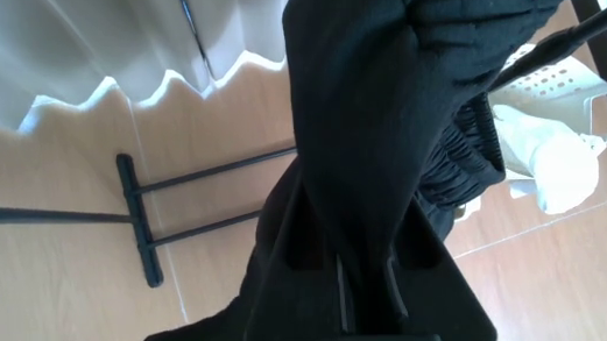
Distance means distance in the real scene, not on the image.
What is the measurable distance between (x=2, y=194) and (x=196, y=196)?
22.04 inches

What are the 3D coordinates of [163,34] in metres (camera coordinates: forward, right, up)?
(0.964, -0.352, 0.344)

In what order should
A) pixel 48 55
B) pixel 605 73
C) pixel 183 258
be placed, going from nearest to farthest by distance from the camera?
pixel 48 55, pixel 183 258, pixel 605 73

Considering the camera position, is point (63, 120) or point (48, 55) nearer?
point (48, 55)

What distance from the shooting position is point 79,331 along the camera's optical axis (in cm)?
110.6

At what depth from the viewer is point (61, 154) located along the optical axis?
1187 mm

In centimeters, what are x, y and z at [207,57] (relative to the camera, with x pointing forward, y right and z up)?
(112.2, -28.1, 33.3)

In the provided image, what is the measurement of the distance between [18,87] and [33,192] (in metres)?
0.327

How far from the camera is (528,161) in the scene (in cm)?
99.0

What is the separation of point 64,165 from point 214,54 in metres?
0.576

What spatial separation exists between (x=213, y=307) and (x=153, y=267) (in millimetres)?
218

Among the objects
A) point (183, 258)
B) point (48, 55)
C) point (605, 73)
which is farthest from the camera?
point (605, 73)

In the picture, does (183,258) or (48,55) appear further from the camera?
(183,258)

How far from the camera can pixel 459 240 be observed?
1267 millimetres

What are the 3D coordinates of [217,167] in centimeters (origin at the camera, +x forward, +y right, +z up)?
(121.9, -27.5, 1.2)

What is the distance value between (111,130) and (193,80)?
0.307 metres

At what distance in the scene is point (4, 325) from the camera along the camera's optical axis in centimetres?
109.3

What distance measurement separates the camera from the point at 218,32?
1061 millimetres

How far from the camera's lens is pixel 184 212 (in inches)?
46.83

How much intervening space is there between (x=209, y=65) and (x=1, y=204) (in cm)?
73.8

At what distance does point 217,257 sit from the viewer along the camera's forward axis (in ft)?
3.865

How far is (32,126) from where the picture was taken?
1195 mm
